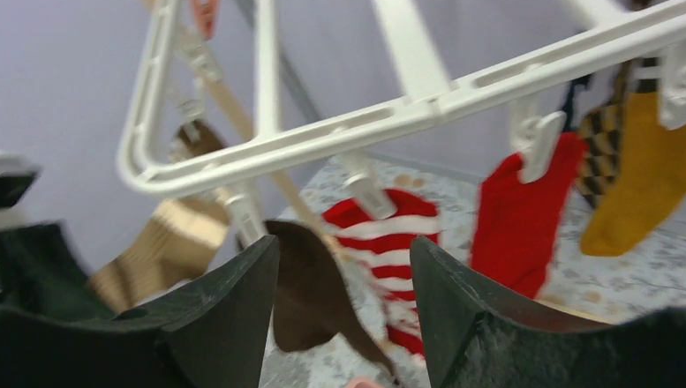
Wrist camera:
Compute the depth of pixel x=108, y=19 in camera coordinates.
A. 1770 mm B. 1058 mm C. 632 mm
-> C. 632 mm
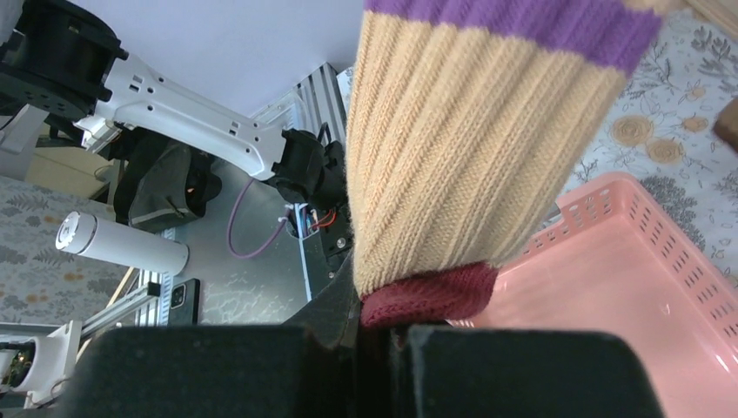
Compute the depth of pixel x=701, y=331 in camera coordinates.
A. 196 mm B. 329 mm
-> B. 329 mm
